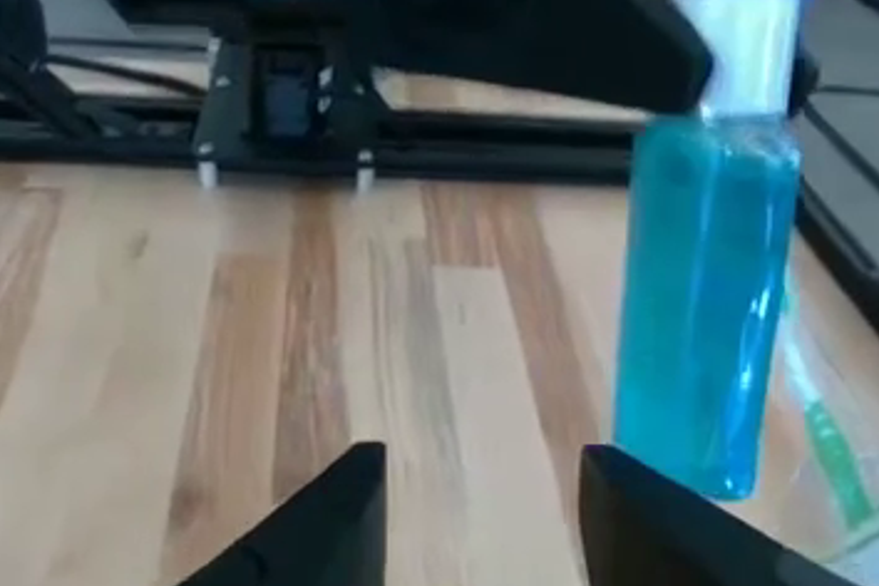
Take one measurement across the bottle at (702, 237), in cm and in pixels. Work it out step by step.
True size ~ 2.7 cm
Opposite edges: (630, 230), (788, 247)
Apparent size = sqrt((788 - 630)**2 + (247 - 230)**2) = 159 px
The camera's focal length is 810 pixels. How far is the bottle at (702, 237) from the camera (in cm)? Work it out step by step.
Depth = focal length * true size / apparent size = 810 * 2.7 / 159 = 13.8 cm
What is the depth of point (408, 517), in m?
0.36
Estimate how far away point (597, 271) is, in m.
0.51
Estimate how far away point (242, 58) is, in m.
0.64
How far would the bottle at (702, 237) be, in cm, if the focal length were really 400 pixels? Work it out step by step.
Depth = focal length * true size / apparent size = 400 * 2.7 / 159 = 6.8 cm
